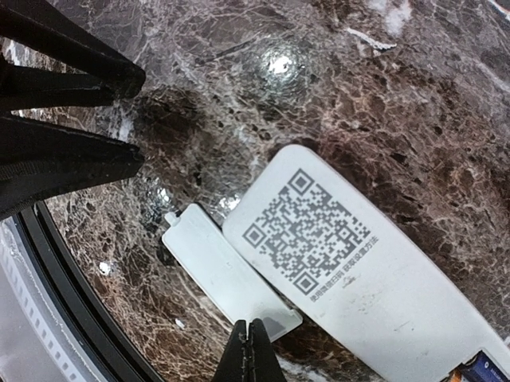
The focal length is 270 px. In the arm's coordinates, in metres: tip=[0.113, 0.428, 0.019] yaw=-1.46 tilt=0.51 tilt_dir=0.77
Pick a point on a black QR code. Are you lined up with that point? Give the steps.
Black QR code: at (305, 230)
Where the gripper would land: (254, 321)
Gap right in the image ≈ 0.022 m
Gap up in the image ≈ 0.043 m
Image right, in the arm's axes = (cos(yaw), sin(yaw)) = (cos(-1.46), sin(-1.46)) = (0.111, -0.994)
Image up, in the arm's axes = (-sin(yaw), cos(yaw)) = (0.994, 0.111)
Move = gap right · image right + gap up · image up = 0.022 · (0.111, -0.994) + 0.043 · (0.994, 0.111) = (0.045, -0.017) m
New position = tip + move = (0.113, 0.428) + (0.045, -0.017) = (0.158, 0.411) m
Length of the move = √(0.045² + (-0.017)²) = 0.048 m
Lined up (within 0.02 m)? 0.048 ≥ 0.02, so no
